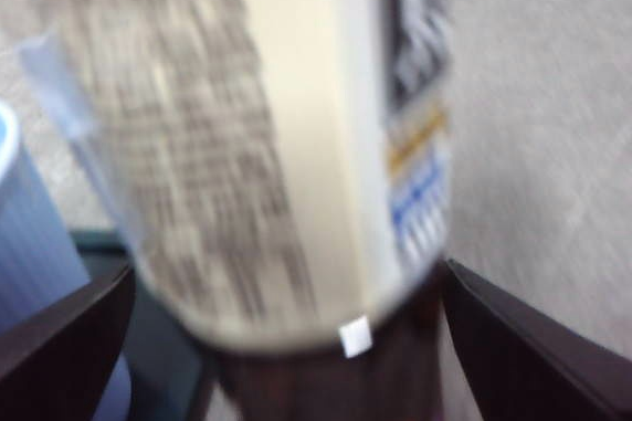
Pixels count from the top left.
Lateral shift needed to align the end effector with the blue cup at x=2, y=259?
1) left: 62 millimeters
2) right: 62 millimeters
1
